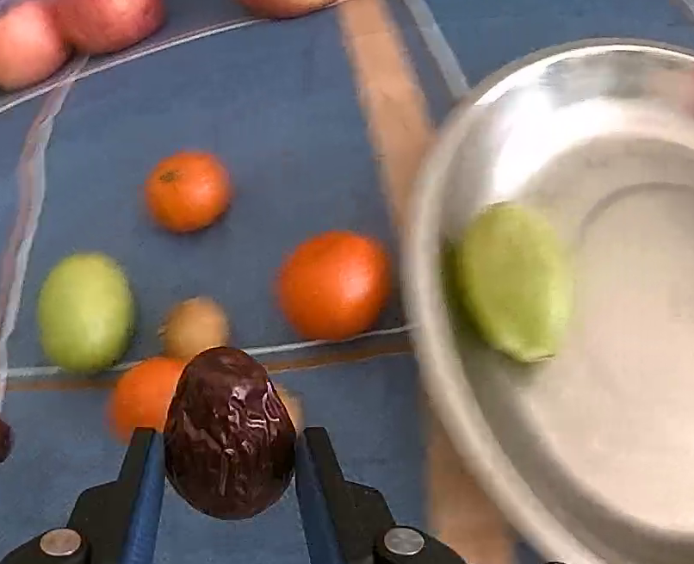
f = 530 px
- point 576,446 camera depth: 16.2cm
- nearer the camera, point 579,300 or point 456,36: Point 579,300
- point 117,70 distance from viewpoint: 31.1cm
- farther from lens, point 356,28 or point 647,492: Point 356,28
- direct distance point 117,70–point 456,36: 21.8cm
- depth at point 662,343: 17.6cm
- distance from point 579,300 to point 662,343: 3.9cm
